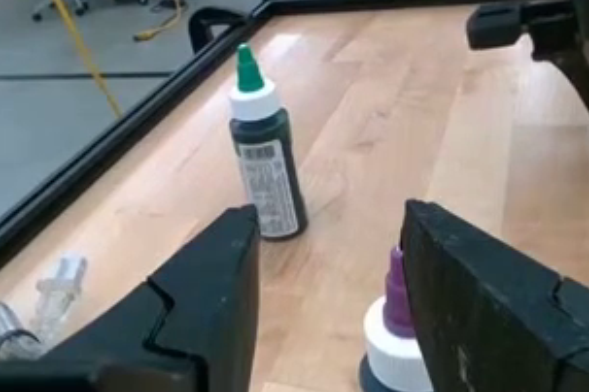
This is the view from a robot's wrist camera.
**In a depth visualization where nearer surfaces are drawn brighter, which would appear darker, the purple-capped bottle near 389,344 or the green-capped bottle near 263,150?**
the green-capped bottle

**After a left-right flip of the picture, where would the purple-capped bottle near 389,344 sit relative to the green-capped bottle near 263,150: left or right?**
left

**With x set to the green-capped bottle near 263,150's center column, would img[:, :x] contain the purple-capped bottle near 389,344's center?**
no

**Moving straight at a fixed speed, which of the green-capped bottle near 263,150 or the purple-capped bottle near 389,344 would take the camera fewer seconds to touch?**
the purple-capped bottle

**If rows were numbered upward starting from the bottom edge, which of the green-capped bottle near 263,150 or the purple-capped bottle near 389,344 would be in a lower-numbered row?**
the purple-capped bottle

